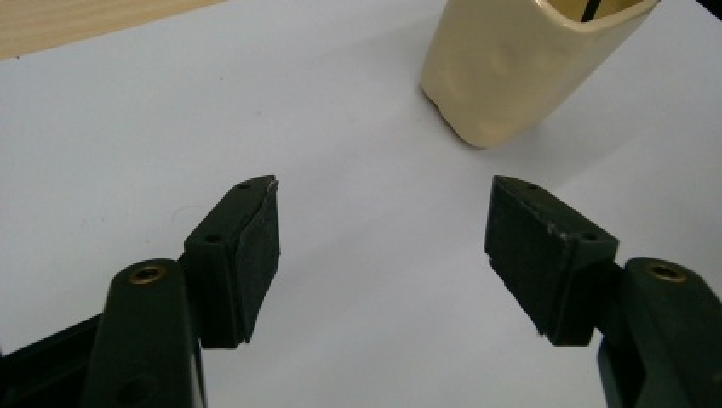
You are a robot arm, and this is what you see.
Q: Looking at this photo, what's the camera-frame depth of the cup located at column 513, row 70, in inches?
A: 7.9 inches.
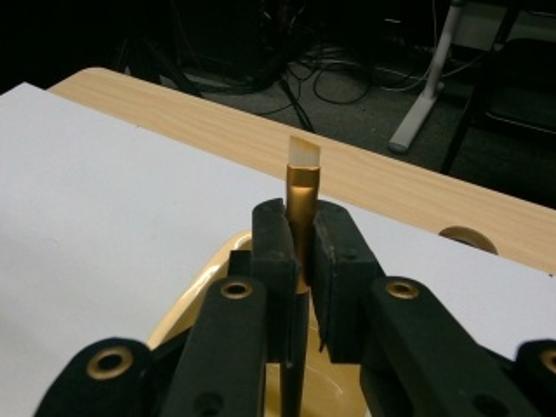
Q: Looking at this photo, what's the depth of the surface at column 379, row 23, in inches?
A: 71.6 inches.
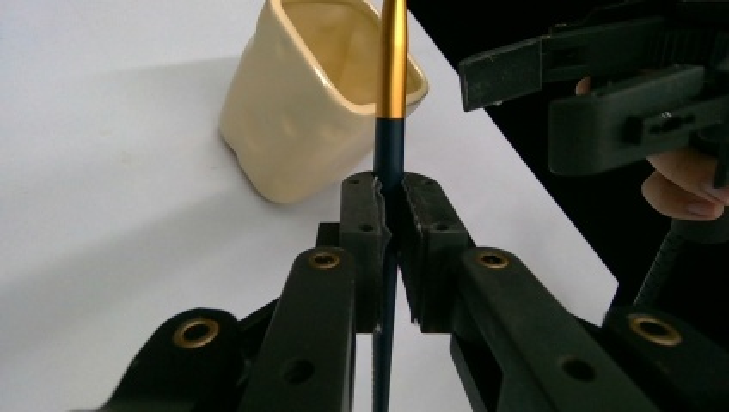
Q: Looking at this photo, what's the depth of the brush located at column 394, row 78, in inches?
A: 3.3 inches.
